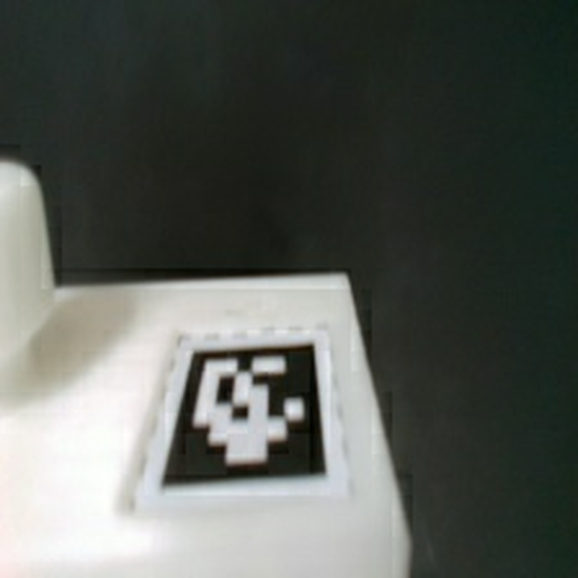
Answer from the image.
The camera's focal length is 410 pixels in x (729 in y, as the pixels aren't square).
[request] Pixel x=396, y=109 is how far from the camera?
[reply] 12.5 centimetres
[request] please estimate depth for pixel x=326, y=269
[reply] 13.5 centimetres
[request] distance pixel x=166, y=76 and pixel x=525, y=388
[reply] 13.3 centimetres
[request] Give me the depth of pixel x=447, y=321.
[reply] 13.8 centimetres
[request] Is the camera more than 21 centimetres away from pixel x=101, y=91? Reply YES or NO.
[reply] NO
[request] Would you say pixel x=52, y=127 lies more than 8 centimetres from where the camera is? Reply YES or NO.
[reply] YES
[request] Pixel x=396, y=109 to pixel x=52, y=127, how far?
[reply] 10.6 centimetres
